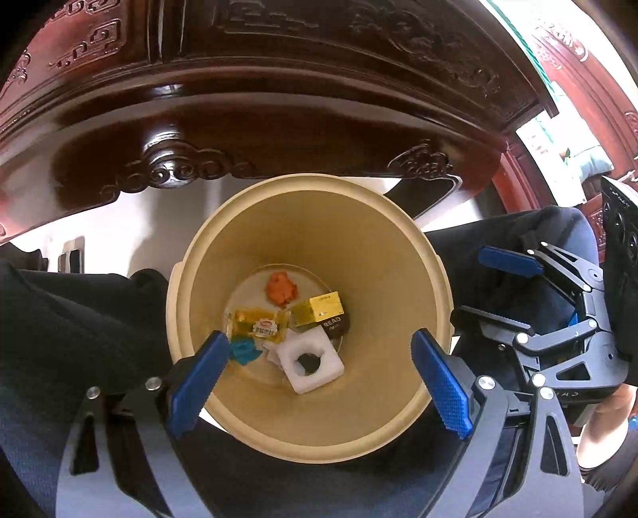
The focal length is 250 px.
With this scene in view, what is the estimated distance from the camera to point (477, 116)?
9.15 inches

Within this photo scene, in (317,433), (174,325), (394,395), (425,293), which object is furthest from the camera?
(425,293)

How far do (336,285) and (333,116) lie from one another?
32.3 cm

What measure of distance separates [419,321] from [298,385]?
8.91 inches

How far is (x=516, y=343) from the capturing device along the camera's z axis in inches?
3.85

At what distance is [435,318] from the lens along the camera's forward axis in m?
0.271

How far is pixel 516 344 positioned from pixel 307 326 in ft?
1.195

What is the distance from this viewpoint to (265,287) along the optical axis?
45.6 cm

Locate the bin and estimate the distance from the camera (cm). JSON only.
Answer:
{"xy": [398, 255], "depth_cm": 31.1}

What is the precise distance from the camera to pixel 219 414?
15.5 centimetres

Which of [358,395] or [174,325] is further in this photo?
[358,395]

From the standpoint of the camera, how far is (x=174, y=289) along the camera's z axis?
165 millimetres

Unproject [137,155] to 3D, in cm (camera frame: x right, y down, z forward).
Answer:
(-15.0, -9.0, 14.3)

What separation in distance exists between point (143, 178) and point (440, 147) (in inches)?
13.47

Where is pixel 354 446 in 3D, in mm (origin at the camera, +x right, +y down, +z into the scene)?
(32, 170, 184)

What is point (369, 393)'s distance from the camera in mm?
296

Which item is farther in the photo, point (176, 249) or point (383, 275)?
point (176, 249)

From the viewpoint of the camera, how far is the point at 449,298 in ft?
0.876
